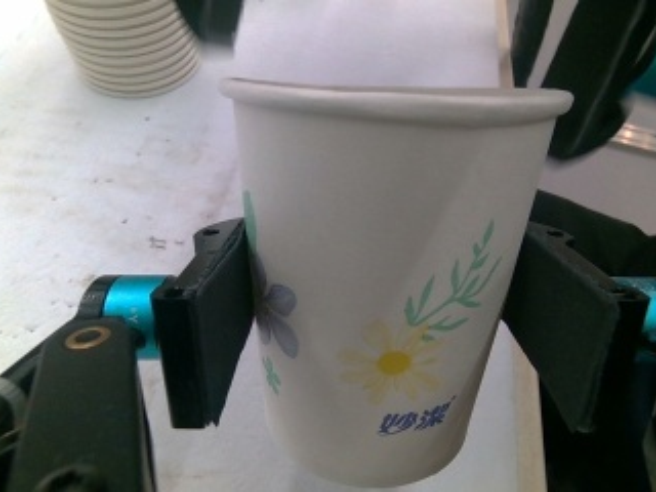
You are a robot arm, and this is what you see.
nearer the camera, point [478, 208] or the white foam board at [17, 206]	point [478, 208]
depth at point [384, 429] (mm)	83
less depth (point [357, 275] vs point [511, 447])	point [357, 275]
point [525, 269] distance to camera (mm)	86
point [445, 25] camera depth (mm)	316
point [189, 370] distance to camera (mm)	66
